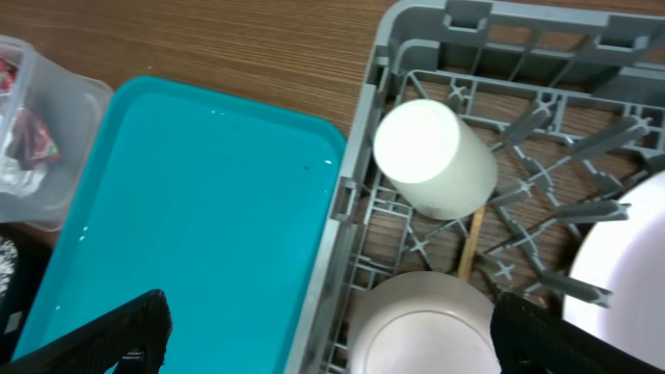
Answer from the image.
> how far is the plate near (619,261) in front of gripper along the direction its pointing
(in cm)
Roughly 12.8 cm
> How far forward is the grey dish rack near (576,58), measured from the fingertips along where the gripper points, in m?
Roughly 0.177 m
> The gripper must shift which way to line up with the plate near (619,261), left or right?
Right
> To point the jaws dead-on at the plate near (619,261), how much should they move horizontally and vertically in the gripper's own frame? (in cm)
Right 21.1 cm / down 8.0 cm
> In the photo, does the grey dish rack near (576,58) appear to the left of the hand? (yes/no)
No
